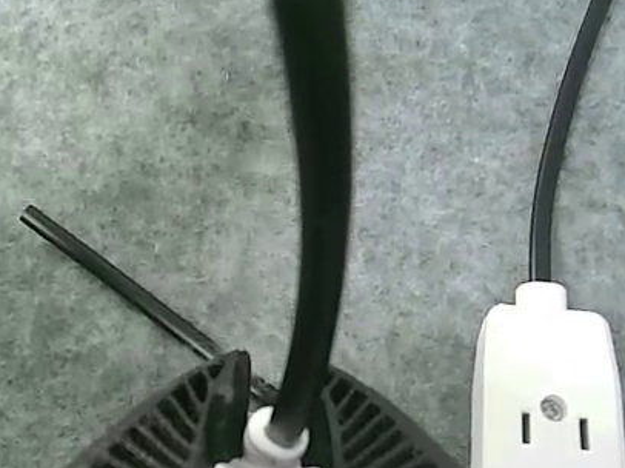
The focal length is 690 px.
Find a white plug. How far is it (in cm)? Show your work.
Pixel: (547, 422)
Edges: (473, 419), (620, 407)
Size in pixels = √((620 - 473)² + (419 - 407)²) = 147 px
True size ≈ 3.1 cm
Distance = focal length · true size / size in pixels = 690 · 3.1 / 147 = 14.6 cm
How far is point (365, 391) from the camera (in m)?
0.116
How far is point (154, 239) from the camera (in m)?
0.193
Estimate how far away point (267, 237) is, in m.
0.190
